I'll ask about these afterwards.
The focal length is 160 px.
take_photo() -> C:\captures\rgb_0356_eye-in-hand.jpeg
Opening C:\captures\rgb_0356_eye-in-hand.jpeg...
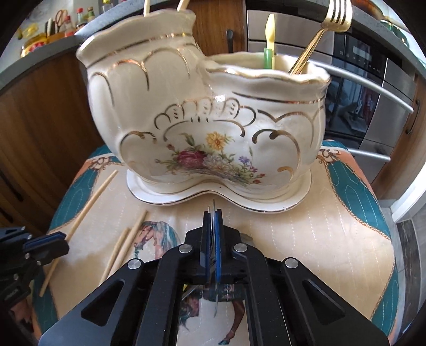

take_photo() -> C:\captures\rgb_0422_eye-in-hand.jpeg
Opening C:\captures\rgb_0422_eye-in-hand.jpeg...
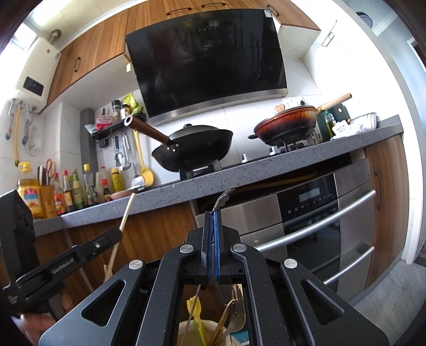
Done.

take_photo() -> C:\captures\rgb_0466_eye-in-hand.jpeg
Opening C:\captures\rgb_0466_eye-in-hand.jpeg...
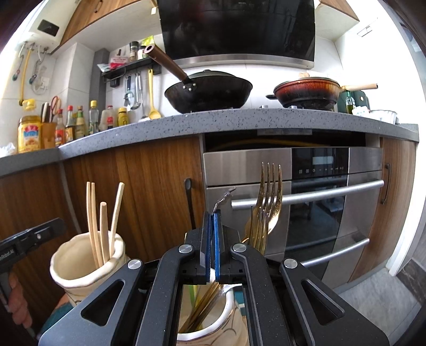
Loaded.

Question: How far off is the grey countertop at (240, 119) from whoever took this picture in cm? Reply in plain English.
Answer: Roughly 30.7 cm from the viewpoint.

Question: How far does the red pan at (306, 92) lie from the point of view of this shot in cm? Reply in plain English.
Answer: Roughly 49.3 cm.

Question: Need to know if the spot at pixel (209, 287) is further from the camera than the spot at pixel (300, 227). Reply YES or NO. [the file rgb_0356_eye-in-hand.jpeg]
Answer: NO

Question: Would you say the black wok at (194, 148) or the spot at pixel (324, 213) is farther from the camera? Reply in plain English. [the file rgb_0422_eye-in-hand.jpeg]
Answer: It's the black wok at (194, 148).

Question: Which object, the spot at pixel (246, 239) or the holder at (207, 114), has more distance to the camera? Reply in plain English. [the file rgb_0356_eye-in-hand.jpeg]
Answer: Looks like the spot at pixel (246, 239).

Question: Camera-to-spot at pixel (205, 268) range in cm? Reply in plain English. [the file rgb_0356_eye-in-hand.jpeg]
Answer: 7.0 cm or so.

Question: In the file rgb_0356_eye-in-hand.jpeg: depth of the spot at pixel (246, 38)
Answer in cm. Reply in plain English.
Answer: Around 24.9 cm.

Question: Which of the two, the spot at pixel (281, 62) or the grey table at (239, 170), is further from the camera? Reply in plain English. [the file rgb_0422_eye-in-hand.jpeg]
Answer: The spot at pixel (281, 62) is more distant.

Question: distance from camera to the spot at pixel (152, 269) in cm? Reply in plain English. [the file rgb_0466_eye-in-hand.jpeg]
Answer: The spot at pixel (152, 269) sits about 7.0 cm away.

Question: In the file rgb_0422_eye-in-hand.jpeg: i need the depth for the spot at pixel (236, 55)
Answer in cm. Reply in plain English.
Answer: Depth: 76.1 cm.

